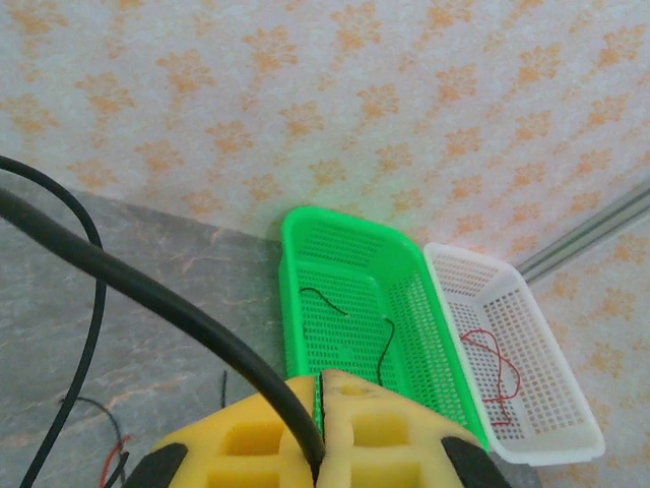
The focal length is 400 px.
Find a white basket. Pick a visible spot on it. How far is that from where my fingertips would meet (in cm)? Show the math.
Where the fingertips would meet: at (325, 393), depth ~ 9.4 cm
White basket: at (554, 429), depth ~ 65.5 cm
Forward = object depth - fingertip depth = 65.5 - 9.4 = 56.1 cm
Right of the fingertips ~ 38.6 cm
Down from the fingertips ~ 27.1 cm
Total distance = sqrt(forward**2 + right**2 + down**2) = sqrt(56.1**2 + 38.6**2 + 27.1**2) = 73.3 cm
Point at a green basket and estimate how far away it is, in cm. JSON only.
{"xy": [362, 263], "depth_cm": 69.4}
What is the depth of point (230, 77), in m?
0.440
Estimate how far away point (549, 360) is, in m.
0.694
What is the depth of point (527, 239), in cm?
74.0
